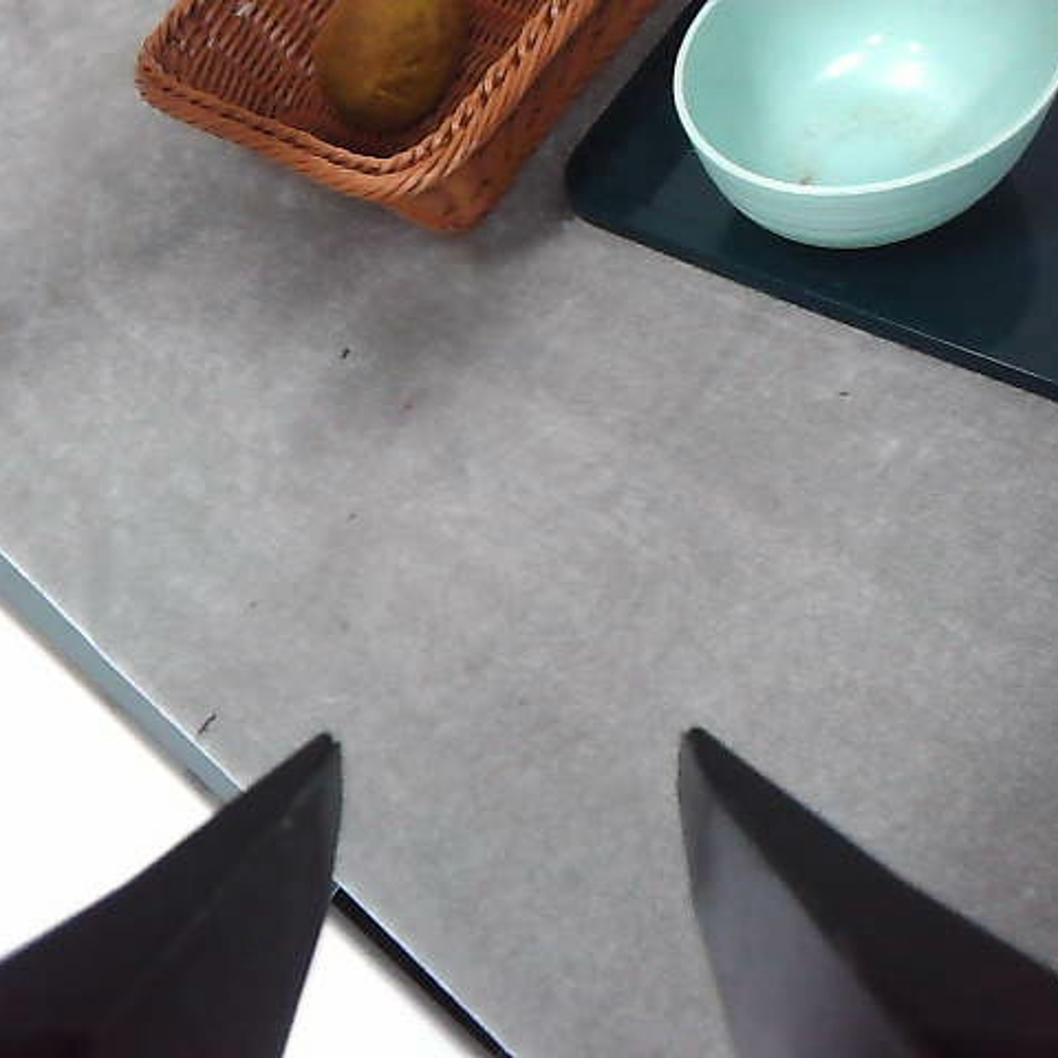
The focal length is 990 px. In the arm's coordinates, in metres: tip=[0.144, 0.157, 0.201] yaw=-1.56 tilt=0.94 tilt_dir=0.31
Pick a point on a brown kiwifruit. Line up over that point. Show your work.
Brown kiwifruit: pixel (389, 54)
Where the gripper would land: (744, 942)
Gap right in the picture ≈ -0.100 m
Gap up in the picture ≈ 0.338 m
Picture right, in the arm's axes = (cos(yaw), sin(yaw)) = (cos(-1.56), sin(-1.56)) = (0.011, -1.000)
Picture up, in the arm's axes = (-sin(yaw), cos(yaw)) = (1.000, 0.011)
Move = gap right × picture right + gap up × picture up = -0.100 × (0.011, -1.000) + 0.338 × (1.000, 0.011) = (0.337, 0.104) m
New position = tip + move = (0.144, 0.157) + (0.337, 0.104) = (0.481, 0.261) m
Length of the move = √(0.337² + 0.104²) = 0.353 m
Lined up already (within 0.02 m)? 0.353 ≥ 0.02, so no
